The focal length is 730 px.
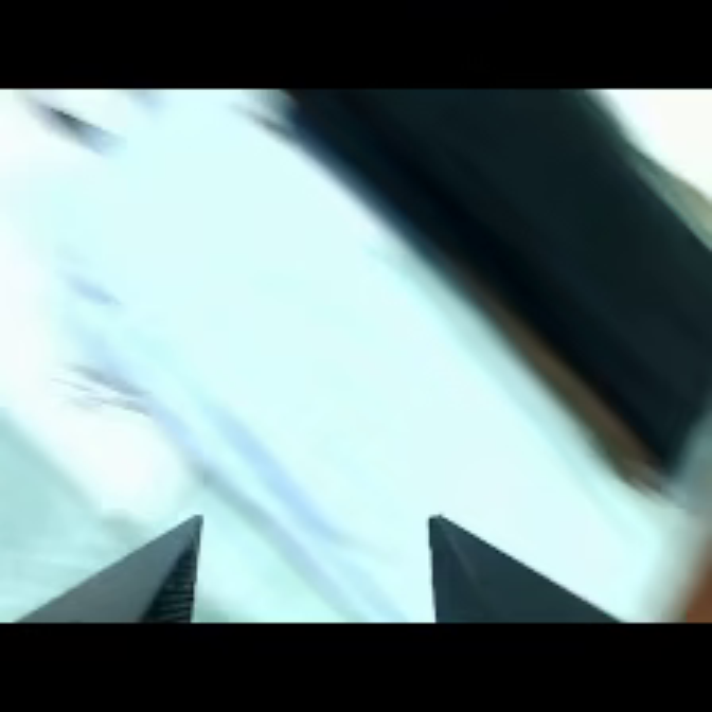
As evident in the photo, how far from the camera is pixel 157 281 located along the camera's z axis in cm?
43.9

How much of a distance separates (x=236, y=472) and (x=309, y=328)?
0.106m

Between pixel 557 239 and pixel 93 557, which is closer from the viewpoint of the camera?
pixel 93 557

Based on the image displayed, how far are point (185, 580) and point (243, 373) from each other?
11.18 inches

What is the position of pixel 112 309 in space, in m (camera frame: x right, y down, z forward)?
(-0.115, -0.050, 0.425)

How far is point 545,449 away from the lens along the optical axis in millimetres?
546

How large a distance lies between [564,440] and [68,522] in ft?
1.193

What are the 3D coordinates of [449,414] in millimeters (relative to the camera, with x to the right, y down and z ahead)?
(99, 14, 514)

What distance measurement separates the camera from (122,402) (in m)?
0.420

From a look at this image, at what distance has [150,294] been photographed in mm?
436

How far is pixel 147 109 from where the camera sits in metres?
0.452

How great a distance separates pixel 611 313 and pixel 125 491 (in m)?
0.413

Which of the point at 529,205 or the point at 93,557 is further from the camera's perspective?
the point at 529,205

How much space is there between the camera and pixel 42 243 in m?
0.414

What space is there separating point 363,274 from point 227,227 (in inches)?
3.94

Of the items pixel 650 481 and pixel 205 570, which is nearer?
pixel 205 570

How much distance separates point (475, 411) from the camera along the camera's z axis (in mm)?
523

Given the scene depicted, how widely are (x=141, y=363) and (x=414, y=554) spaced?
0.218m

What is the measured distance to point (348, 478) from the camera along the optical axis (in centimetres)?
47.3

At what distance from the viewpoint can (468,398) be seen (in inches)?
20.57

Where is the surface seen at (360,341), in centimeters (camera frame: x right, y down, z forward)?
(3.5, -3.6, 49.2)
